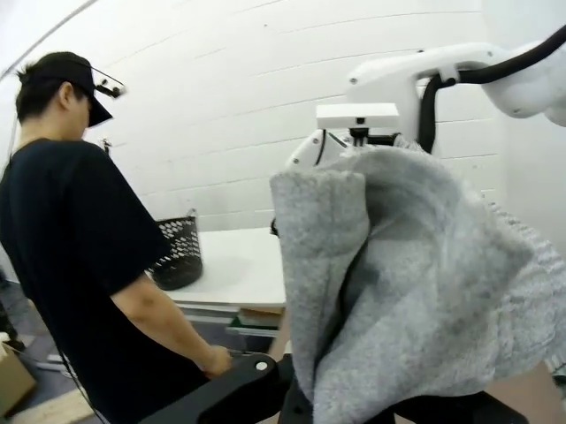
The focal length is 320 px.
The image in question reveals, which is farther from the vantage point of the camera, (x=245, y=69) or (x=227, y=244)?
(x=245, y=69)

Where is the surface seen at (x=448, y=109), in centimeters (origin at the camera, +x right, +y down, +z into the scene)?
(87.9, -56.0, 146.2)

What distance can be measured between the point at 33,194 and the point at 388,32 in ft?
5.51

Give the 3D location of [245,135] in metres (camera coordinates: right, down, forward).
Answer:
(-0.204, -0.452, 1.745)

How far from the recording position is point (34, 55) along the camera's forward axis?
1.82 meters

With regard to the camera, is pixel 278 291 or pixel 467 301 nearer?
pixel 467 301

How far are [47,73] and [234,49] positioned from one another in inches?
51.83

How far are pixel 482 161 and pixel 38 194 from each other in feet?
6.08

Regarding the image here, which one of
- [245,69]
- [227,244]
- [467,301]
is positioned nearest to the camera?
[467,301]

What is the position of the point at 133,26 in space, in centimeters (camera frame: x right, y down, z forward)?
(-96.3, -124.0, 166.5)

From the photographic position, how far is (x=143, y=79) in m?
1.78

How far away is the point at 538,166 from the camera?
1.37 metres

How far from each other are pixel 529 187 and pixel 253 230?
155.1 cm

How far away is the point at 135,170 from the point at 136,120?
0.34 m

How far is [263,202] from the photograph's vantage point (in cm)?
182.3

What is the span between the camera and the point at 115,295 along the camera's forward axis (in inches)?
16.65

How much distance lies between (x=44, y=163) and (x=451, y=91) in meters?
1.73

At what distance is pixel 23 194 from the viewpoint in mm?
389

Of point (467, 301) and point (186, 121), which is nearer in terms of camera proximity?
point (467, 301)

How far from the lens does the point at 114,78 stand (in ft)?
5.97

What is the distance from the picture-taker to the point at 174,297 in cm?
96.1

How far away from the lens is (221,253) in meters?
1.23

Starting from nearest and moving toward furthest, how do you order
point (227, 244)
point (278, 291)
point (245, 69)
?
point (278, 291) → point (227, 244) → point (245, 69)
